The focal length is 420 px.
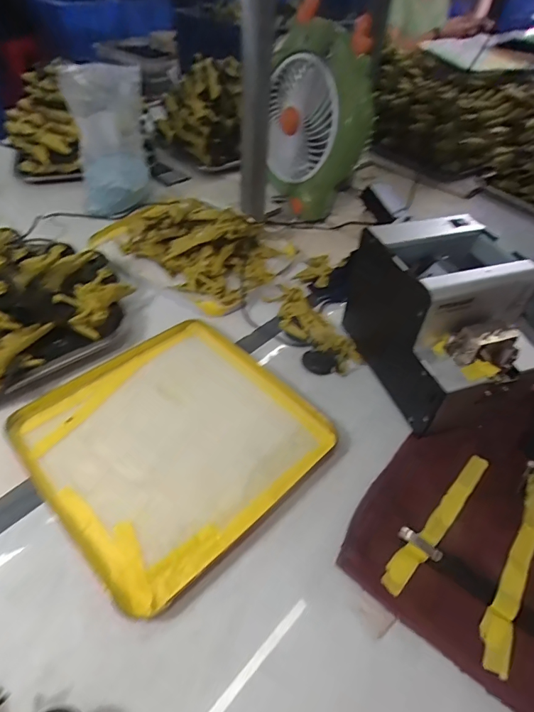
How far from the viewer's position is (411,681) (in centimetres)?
30.0

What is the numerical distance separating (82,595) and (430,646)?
0.26m

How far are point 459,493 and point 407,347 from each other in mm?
142

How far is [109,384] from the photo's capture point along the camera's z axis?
459 mm

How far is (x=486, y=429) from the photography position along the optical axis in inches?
16.60

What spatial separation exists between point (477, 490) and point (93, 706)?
34.2cm

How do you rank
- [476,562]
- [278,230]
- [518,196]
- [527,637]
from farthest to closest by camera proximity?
[518,196]
[278,230]
[476,562]
[527,637]

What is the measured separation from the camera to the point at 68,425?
417mm

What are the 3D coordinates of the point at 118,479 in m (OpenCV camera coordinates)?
(-0.133, 0.110, 0.378)

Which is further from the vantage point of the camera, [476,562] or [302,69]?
[302,69]

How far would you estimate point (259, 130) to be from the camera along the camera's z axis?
575mm

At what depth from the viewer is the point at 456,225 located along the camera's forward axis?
1.467ft

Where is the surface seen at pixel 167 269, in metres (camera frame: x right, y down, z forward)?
(-0.139, -0.121, 0.591)

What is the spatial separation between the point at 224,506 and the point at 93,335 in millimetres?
246

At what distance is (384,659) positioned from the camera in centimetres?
30.8

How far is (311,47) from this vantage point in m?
0.61

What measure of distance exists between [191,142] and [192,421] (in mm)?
626

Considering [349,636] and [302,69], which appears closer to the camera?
[349,636]

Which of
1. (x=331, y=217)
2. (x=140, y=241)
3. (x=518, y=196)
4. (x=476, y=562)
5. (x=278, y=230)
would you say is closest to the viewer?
(x=476, y=562)

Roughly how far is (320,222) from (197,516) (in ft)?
1.83

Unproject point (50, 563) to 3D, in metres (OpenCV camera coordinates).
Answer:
(-0.166, 0.158, 0.322)

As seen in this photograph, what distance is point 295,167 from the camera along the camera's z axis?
70.7 cm

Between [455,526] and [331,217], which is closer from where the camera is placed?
[455,526]
